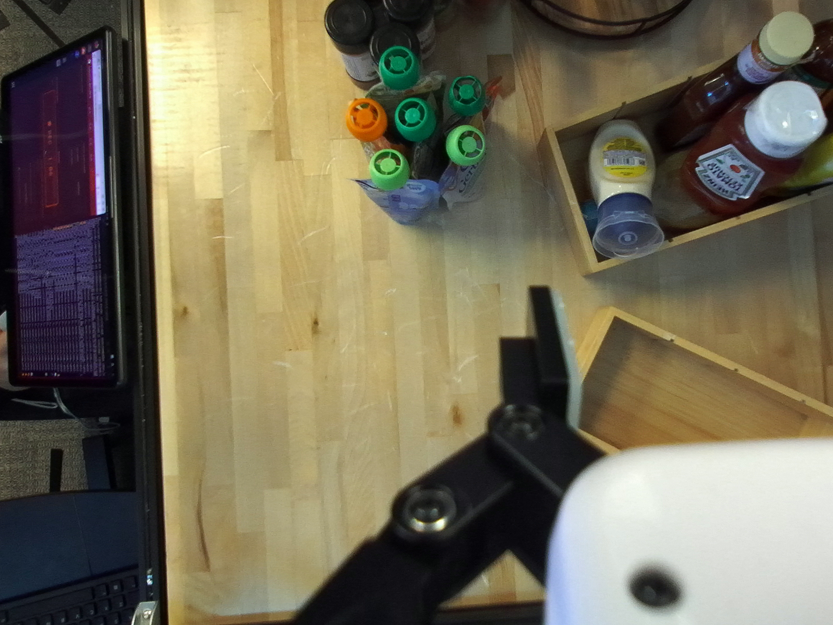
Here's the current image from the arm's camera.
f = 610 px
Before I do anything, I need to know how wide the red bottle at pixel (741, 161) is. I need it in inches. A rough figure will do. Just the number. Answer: 3
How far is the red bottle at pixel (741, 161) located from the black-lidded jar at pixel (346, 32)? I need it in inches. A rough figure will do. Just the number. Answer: 14
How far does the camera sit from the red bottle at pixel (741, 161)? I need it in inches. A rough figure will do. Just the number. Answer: 20
